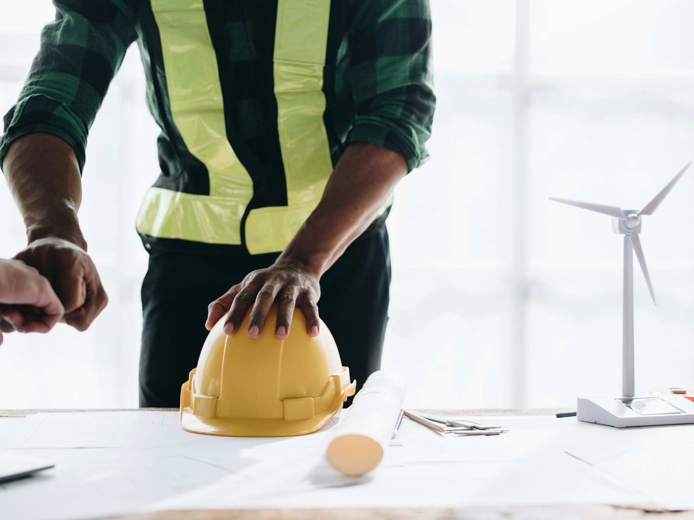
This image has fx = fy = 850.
The distance between the lens and the dark work pants at pixel <218, 273> is 1.42 m.
The distance between the lens and the turbine base stand at pixel <640, 412> is 1.14 m.
The estimated distance from the wind turbine model at pixel <628, 400> to the rolled blueprint at pixel <367, 424> is 0.44 m.
In this image, the depth of the yellow hard hat at pixel <265, 383> is roughly 1.07 m.
The yellow hard hat at pixel <265, 383> and the turbine base stand at pixel <640, 412> sit about 0.50 m from each other.
From the lens, the wind turbine model at pixel <628, 400> is about 1.19 m away.
